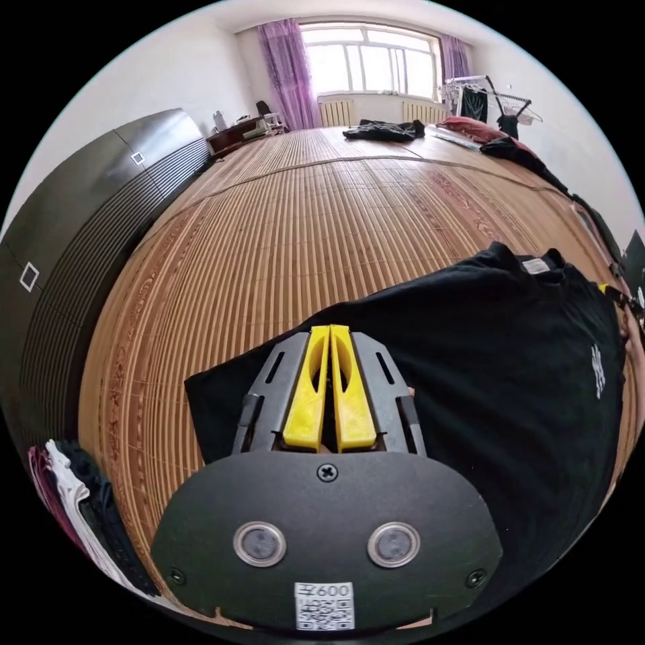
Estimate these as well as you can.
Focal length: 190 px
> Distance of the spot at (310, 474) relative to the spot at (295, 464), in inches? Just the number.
0.2
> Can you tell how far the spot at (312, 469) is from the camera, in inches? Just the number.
1.8
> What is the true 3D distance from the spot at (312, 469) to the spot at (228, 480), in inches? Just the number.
1.0
